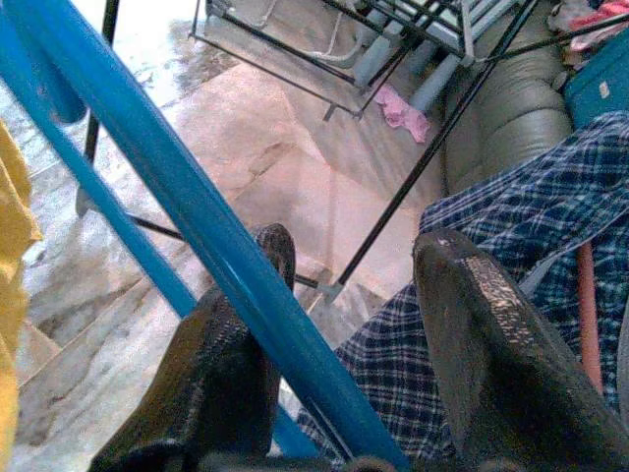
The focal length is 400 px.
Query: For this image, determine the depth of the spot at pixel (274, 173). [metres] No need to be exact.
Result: 1.02
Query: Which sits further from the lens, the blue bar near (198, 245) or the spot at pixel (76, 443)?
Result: spot at pixel (76, 443)
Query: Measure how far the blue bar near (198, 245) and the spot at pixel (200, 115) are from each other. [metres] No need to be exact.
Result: 1.03
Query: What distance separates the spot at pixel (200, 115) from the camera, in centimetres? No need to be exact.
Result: 101
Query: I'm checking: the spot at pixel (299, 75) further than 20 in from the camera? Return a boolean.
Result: True
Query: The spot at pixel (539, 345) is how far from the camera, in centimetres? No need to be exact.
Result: 6
